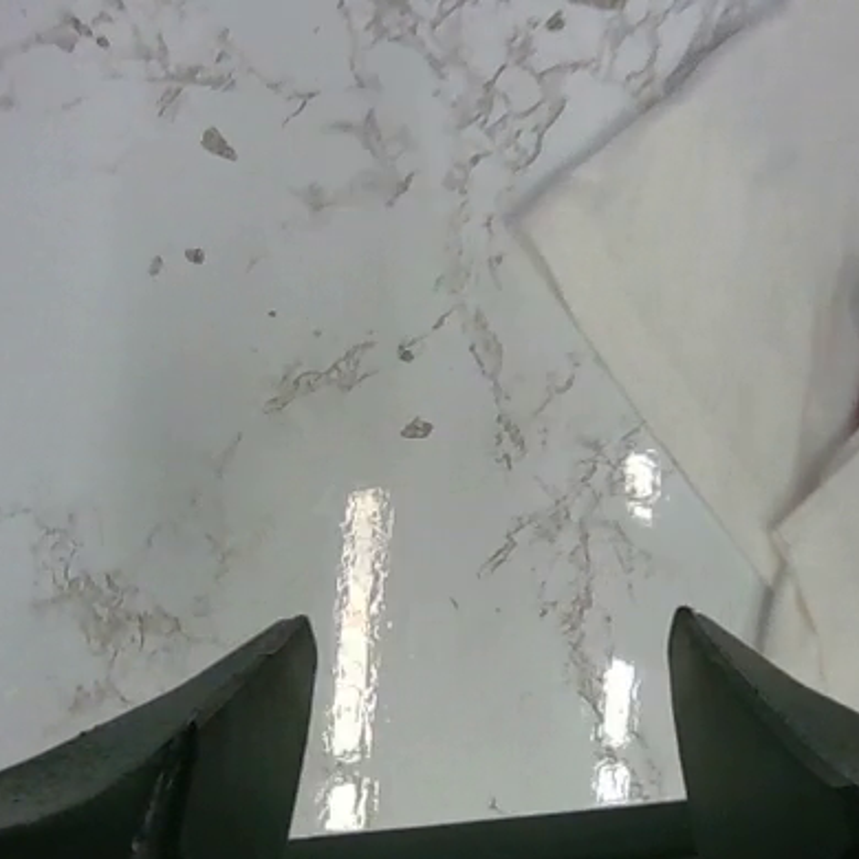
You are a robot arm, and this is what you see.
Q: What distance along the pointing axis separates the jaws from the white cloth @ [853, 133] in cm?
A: 27.7 centimetres
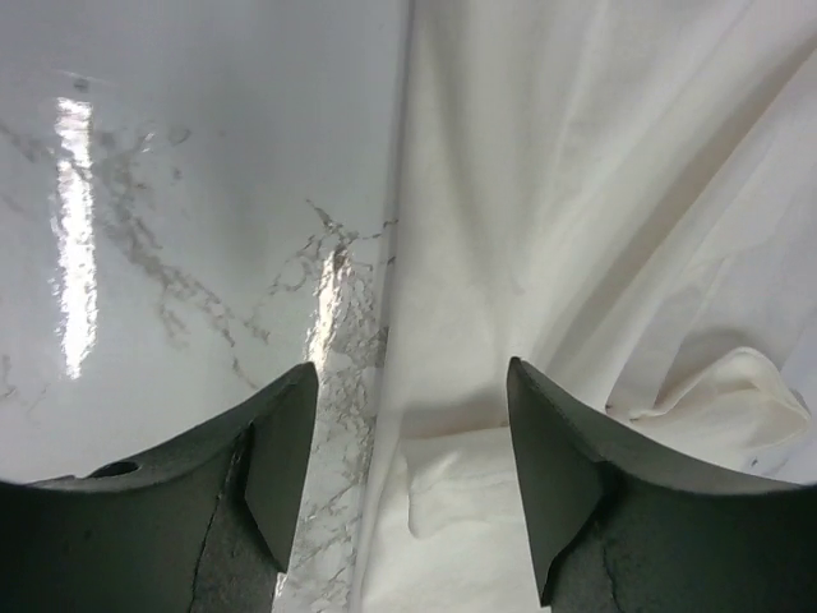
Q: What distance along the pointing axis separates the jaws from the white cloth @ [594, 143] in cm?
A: 9.6 centimetres
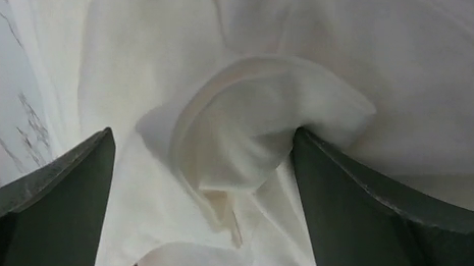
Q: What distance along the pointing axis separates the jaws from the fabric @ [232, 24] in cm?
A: 2.9 centimetres
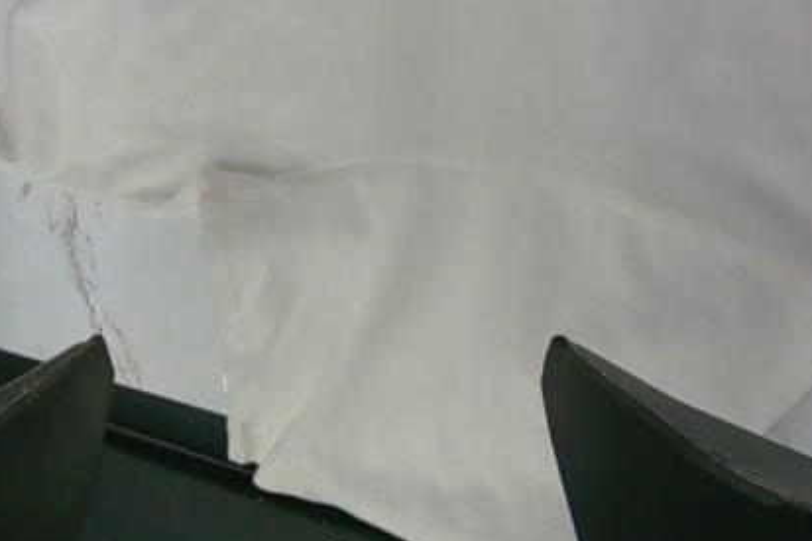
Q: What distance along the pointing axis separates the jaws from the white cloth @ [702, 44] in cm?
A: 12.8 centimetres
